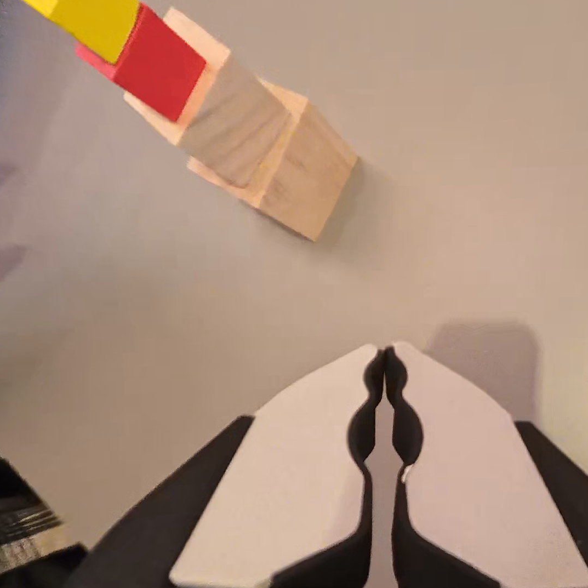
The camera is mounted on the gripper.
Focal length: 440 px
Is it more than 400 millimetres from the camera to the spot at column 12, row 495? Yes.
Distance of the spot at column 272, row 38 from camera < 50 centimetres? Yes.
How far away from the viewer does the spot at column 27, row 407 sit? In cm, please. 38 centimetres.
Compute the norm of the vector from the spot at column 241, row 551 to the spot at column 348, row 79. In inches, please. 10 inches.
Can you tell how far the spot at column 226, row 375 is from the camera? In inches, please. 11 inches.
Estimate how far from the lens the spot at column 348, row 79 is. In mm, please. 264 millimetres.
